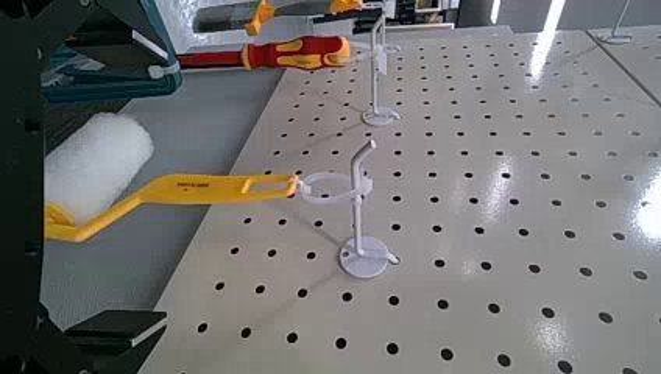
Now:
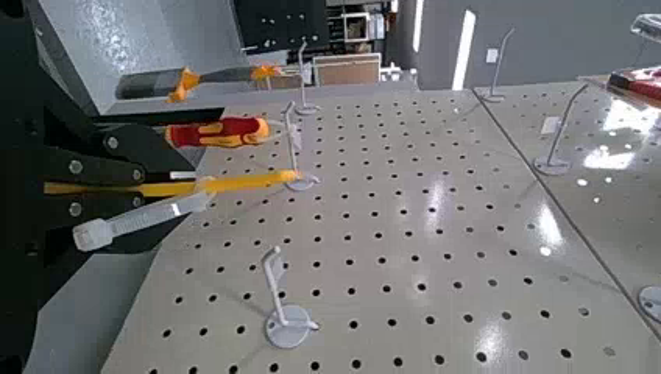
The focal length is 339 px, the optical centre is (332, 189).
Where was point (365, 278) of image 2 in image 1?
[453, 217]
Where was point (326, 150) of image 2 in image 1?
[407, 88]
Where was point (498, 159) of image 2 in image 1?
[622, 104]
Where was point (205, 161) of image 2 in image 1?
[276, 95]
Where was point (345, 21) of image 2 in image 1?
out of view
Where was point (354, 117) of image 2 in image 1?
[439, 58]
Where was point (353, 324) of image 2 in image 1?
[438, 263]
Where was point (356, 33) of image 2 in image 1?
[427, 3]
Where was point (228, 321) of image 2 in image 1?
[298, 246]
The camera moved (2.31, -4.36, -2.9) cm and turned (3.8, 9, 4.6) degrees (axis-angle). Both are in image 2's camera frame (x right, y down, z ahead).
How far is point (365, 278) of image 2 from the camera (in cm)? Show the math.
Same point in image 1: (453, 217)
Lens distortion: small
Without the rotation = (453, 217) rotated by (-3.8, -9, -4.6) degrees = (399, 231)
Parallax in y = 231 - 278 = -47 px
Pixels from centre = 231 - 189 = 42 px
Depth = (focal length * move down - pixels from centre * move ahead) / parallax = (339 * (-4.36) - 42 * (-2.9)) / (-47) = (-1478.04 - (-121.8)) / (-47) = -1356.24 / (-47) = 28.9 cm
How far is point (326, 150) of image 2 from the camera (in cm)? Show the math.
Same point in image 1: (407, 88)
Lens distortion: small
Without the rotation = (407, 88) rotated by (-3.8, -9, -4.6) degrees = (345, 110)
Parallax in y = 110 - 150 = -40 px
Pixels from centre = 110 - 189 = -79 px
Depth = (focal length * move down - pixels from centre * move ahead) / parallax = (339 * (-4.36) - (-79) * (-2.9)) / (-40) = (-1478.04 - 229.1) / (-40) = -1707.14 / (-40) = 42.7 cm
